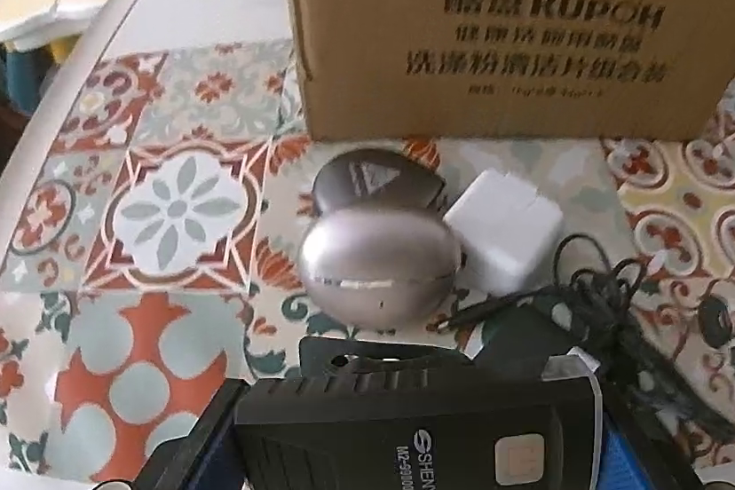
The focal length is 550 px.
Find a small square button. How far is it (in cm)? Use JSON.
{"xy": [519, 460], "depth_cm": 9.4}
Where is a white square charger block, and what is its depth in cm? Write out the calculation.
Location: (503, 230)
Edges: (481, 295), (519, 177)
Apparent size = √((519 - 481)² + (295 - 177)²) = 124 px
Physical size ≈ 5.4 cm
Distance = focal length · physical size / apparent size = 550 · 5.4 / 124 = 24.0 cm
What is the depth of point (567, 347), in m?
0.185
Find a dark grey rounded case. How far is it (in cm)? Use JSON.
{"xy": [375, 185], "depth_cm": 23.2}
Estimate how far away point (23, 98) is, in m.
1.029
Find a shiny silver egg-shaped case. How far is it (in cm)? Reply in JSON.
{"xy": [375, 265], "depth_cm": 19.9}
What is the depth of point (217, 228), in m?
0.251
